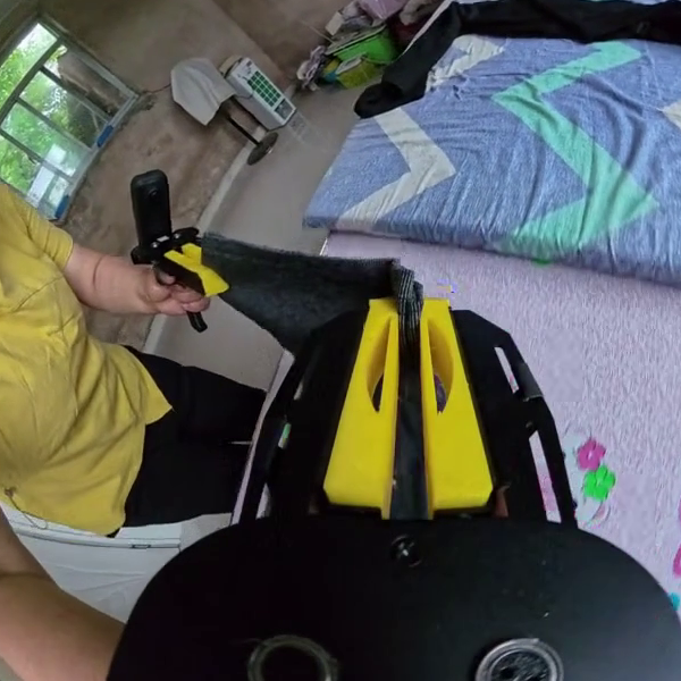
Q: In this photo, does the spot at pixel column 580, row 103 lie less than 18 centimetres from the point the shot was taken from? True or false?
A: False
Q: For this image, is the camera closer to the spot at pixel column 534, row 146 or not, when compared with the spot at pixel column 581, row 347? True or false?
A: False
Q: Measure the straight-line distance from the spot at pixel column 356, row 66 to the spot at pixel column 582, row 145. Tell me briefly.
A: ~252.4 centimetres
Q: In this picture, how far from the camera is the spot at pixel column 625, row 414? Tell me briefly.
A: I'd estimate 24.5 centimetres.
